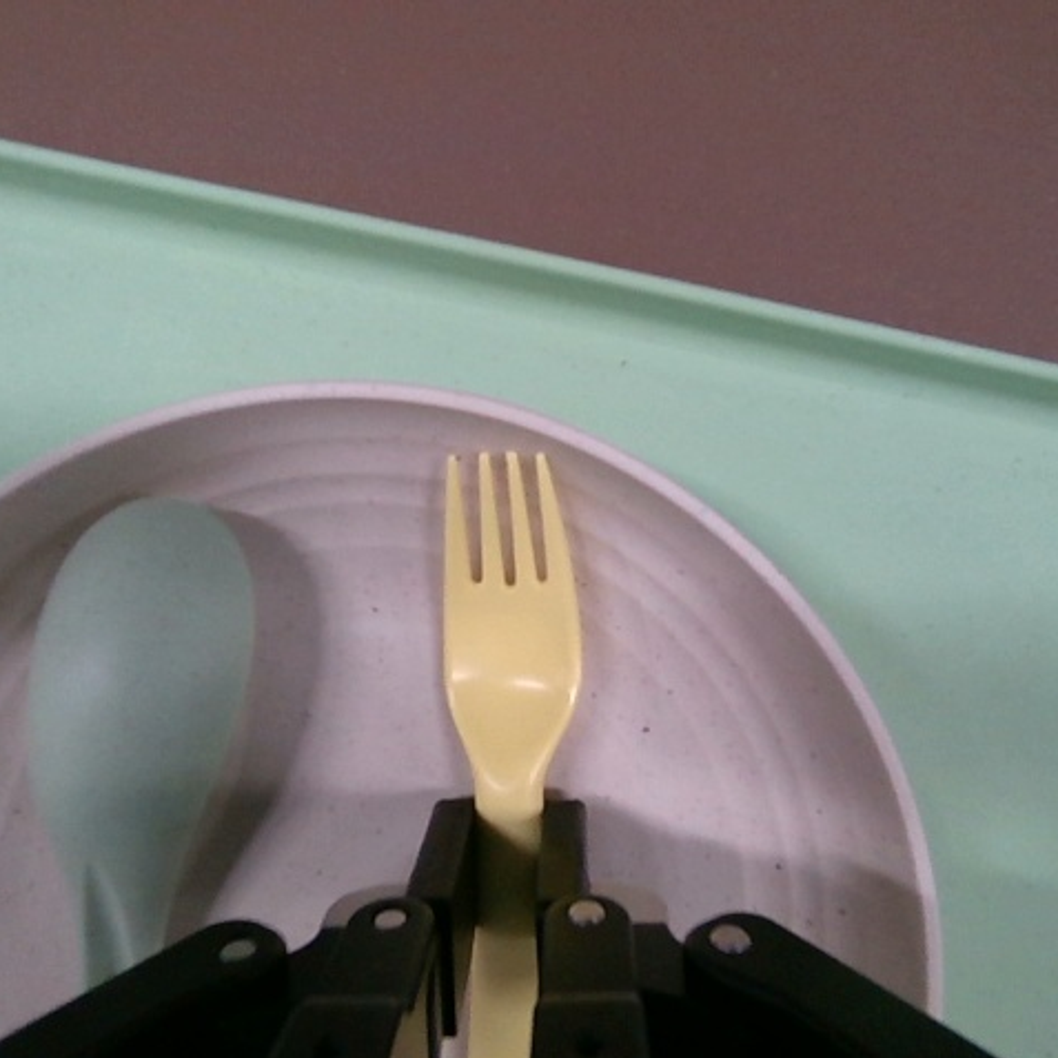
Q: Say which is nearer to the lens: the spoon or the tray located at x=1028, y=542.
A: The spoon
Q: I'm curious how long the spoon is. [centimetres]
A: About 7.9 centimeters
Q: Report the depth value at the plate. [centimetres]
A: About 16.5 centimeters
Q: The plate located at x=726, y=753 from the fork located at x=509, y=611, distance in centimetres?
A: About 5.1 centimeters
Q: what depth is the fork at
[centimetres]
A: About 15.2 centimeters
